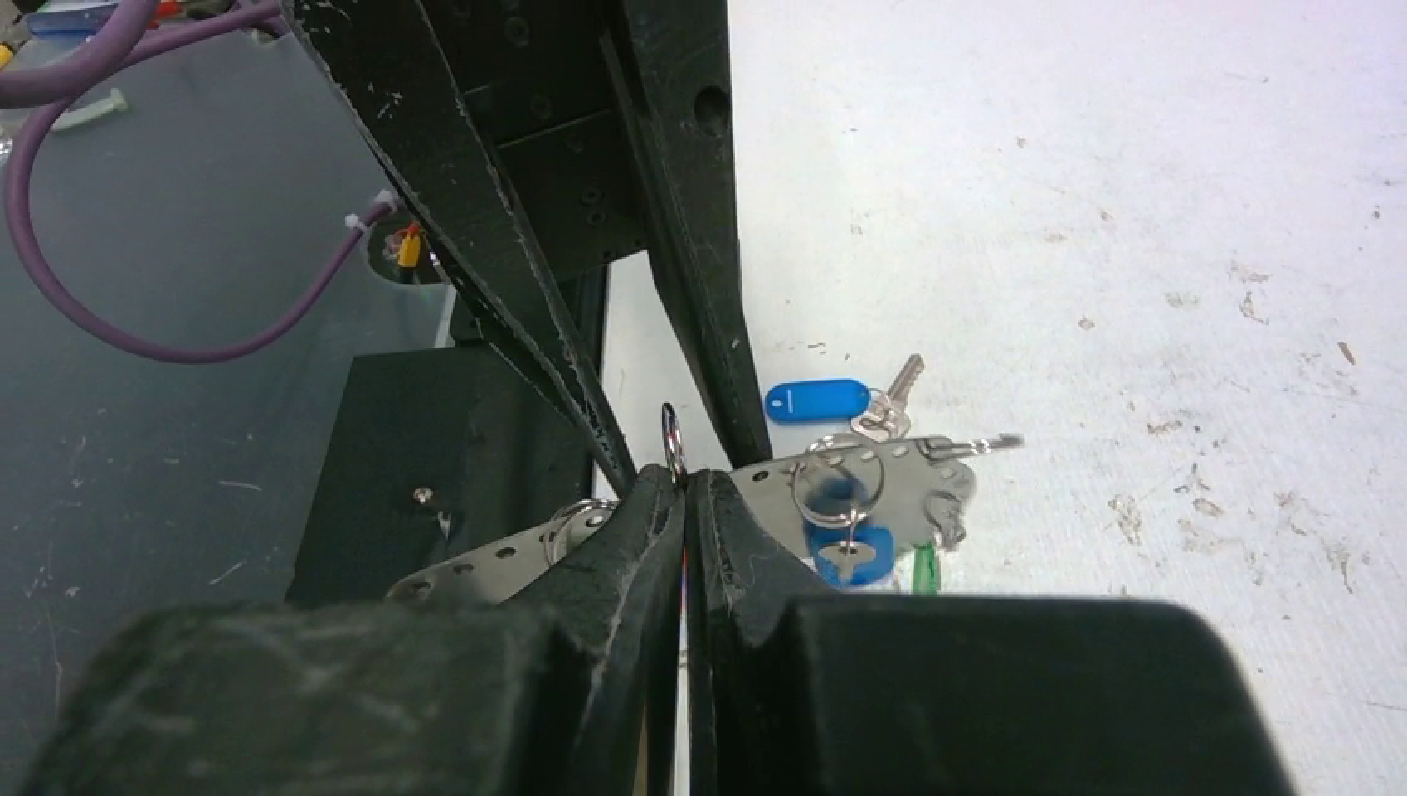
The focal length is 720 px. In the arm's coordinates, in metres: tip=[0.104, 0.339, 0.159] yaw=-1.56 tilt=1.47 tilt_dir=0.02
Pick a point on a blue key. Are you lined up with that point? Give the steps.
Blue key: pixel (803, 402)
Where the gripper would land if lowered straight down: (739, 672)
Gap right in the picture ≈ 0.035 m
Gap up in the picture ≈ 0.120 m
Picture right, in the arm's axes = (cos(yaw), sin(yaw)) = (cos(-1.56), sin(-1.56)) = (0.011, -1.000)
Picture up, in the arm's axes = (-sin(yaw), cos(yaw)) = (1.000, 0.011)
Move = gap right × picture right + gap up × picture up = 0.035 × (0.011, -1.000) + 0.120 × (1.000, 0.011) = (0.120, -0.034) m
New position = tip + move = (0.104, 0.339) + (0.120, -0.034) = (0.224, 0.305) m
Length of the move = √(0.120² + (-0.034)²) = 0.125 m
Lined up (within 0.02 m)? 0.125 ≥ 0.02, so no
